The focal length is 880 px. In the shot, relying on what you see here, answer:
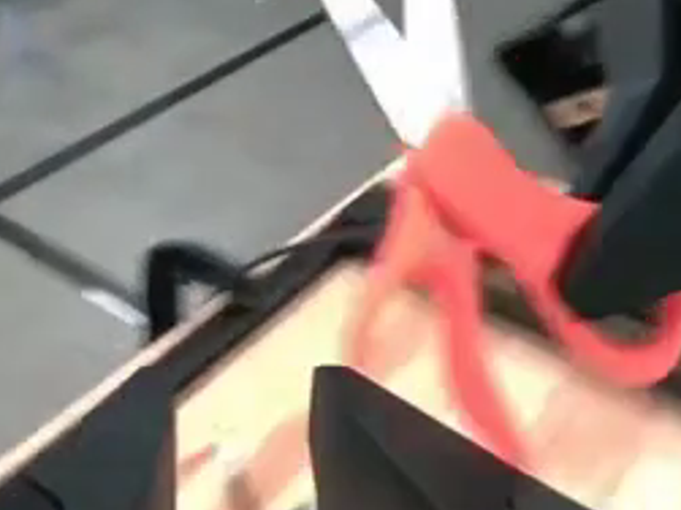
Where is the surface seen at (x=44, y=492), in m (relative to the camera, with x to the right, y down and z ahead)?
(-0.024, 0.019, 0.068)

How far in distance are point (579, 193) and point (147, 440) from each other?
0.133 metres

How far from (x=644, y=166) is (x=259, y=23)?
315.2 cm

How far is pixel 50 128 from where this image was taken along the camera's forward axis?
2527mm

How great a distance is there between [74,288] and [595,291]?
75.23 inches

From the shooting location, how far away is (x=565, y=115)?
0.906 ft

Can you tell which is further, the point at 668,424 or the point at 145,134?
the point at 145,134

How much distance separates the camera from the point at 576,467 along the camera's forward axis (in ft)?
1.792

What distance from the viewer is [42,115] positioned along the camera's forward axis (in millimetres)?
2599

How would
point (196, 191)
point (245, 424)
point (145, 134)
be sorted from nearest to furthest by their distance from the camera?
1. point (245, 424)
2. point (196, 191)
3. point (145, 134)

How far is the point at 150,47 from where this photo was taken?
9.838 ft

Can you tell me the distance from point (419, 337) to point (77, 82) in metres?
2.414

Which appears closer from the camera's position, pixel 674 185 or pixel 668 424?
pixel 674 185

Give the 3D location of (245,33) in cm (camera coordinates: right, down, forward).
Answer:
(-34.4, -78.9, 313.0)

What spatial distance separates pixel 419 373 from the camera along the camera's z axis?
1.958 ft

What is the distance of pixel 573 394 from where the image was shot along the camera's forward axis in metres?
0.594

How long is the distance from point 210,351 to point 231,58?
2.511 m

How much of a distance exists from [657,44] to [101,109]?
258.9 cm

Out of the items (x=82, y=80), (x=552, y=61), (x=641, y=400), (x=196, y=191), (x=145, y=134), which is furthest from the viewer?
(x=82, y=80)

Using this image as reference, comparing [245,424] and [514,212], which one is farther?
[245,424]

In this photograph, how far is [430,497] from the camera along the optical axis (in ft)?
0.239

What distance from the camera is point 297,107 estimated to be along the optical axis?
270.5 cm

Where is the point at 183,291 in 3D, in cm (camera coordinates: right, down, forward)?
(-11.6, 2.7, 63.7)
